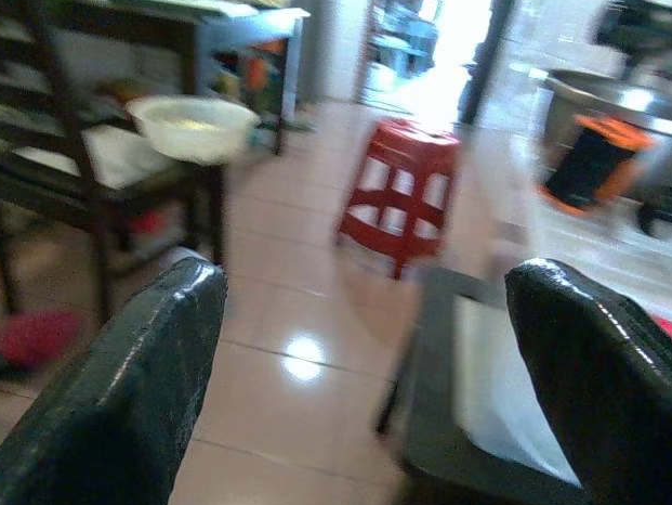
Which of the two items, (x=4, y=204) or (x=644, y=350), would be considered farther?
(x=4, y=204)

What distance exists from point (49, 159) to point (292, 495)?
2.611 feet

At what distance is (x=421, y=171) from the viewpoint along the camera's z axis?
1337 mm

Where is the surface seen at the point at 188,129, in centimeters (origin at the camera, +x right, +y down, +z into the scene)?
(-31.4, -26.2, 91.9)

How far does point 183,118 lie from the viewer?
1071 mm

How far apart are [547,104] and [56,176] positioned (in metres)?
0.840

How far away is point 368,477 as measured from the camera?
2.896 feet

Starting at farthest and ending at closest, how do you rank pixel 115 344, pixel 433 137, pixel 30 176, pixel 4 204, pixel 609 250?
1. pixel 433 137
2. pixel 4 204
3. pixel 30 176
4. pixel 609 250
5. pixel 115 344

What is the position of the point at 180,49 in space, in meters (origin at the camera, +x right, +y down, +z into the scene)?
(-0.387, -0.504, 1.065)

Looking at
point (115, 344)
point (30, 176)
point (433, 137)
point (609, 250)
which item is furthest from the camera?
point (433, 137)

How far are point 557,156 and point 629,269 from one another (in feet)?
0.491

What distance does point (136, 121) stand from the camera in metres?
0.968

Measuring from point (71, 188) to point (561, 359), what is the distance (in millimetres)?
912

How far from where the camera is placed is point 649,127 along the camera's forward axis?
0.467m

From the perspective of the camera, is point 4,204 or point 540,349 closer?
point 540,349

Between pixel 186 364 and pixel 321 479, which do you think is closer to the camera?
pixel 186 364

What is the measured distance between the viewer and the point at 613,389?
6.8 centimetres

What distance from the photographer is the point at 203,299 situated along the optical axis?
85mm

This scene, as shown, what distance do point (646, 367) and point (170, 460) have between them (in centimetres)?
7.5

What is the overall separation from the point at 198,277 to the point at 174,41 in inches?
45.70

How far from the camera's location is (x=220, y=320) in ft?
0.320

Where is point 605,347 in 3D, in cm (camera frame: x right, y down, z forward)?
(4.3, 1.5, 6.9)

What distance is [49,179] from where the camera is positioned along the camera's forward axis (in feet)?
2.679
